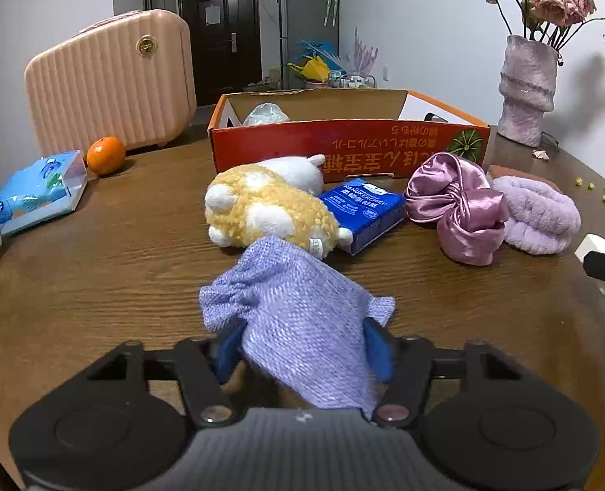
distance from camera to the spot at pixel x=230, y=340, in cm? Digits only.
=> 10.7
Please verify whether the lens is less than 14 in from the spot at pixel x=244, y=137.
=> Yes
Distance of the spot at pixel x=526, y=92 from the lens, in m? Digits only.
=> 0.435
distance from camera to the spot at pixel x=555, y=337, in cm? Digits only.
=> 15.1
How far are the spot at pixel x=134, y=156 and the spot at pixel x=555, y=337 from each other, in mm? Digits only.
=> 576
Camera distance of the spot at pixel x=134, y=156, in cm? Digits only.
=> 43.3
